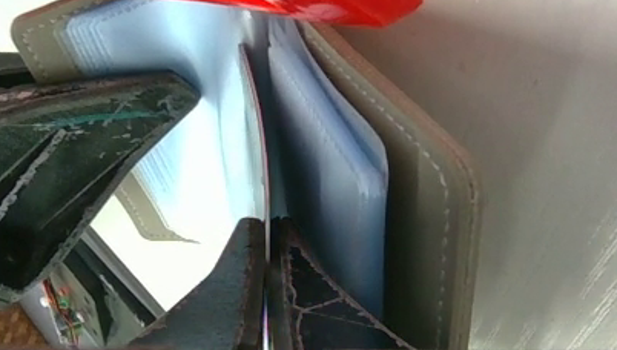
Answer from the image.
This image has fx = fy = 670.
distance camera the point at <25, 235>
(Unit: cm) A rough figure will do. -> Around 19 centimetres.
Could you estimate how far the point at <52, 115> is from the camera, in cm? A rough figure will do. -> 17 centimetres or so.
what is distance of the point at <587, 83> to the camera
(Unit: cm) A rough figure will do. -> I'd say 10 centimetres.
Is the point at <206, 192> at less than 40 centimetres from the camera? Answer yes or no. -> yes
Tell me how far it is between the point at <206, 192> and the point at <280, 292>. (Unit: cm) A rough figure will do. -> Best guess: 11 centimetres.
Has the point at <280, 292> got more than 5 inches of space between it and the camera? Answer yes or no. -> no
